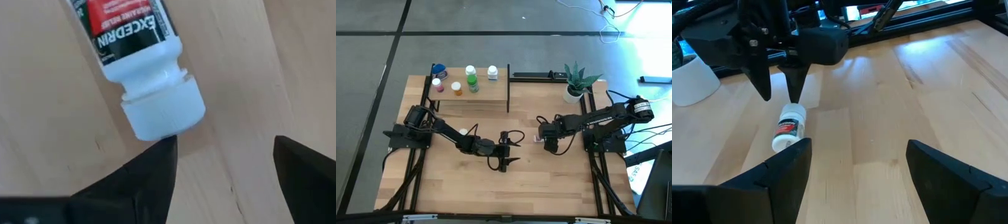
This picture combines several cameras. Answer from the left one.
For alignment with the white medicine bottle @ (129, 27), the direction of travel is left.
